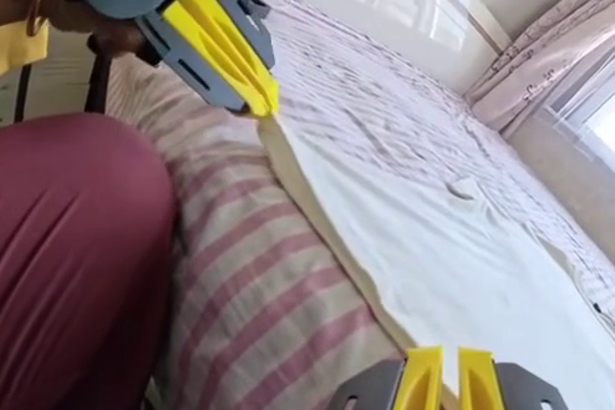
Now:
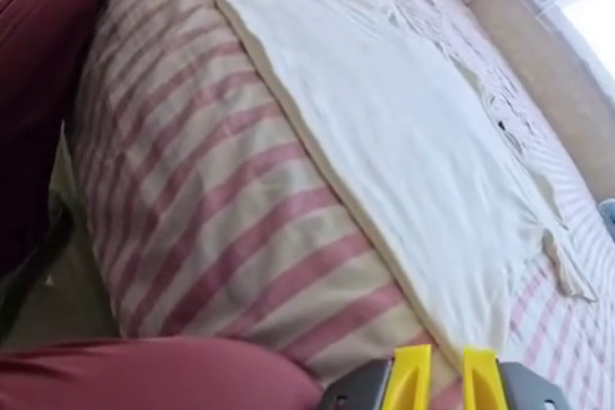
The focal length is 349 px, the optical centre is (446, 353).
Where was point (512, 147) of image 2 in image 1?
[612, 334]
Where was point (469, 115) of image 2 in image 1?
[583, 323]
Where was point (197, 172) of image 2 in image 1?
out of view
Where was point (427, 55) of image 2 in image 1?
[529, 254]
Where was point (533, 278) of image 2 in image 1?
out of view
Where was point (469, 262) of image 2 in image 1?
out of view
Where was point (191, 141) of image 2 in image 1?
out of view
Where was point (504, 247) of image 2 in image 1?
out of view
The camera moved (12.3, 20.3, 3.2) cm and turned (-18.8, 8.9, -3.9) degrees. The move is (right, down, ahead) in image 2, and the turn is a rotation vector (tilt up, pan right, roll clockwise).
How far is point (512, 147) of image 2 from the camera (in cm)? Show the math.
Same point in image 1: (612, 334)
Lens distortion: too large to triangulate
Depth by eye ≈ 72.2 cm
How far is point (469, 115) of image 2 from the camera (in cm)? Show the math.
Same point in image 1: (583, 323)
Lens distortion: too large to triangulate
Depth by eye ≈ 56.8 cm
